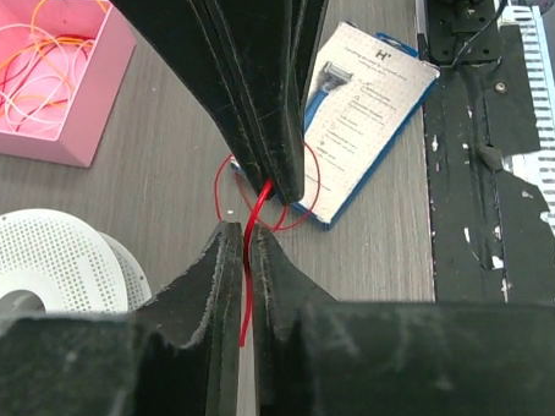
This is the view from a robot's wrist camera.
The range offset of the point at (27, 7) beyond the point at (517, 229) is seventy-one millimetres.
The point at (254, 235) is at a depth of one hundred thirty-two millimetres.
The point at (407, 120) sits four hundred fifty-nine millimetres from the camera.
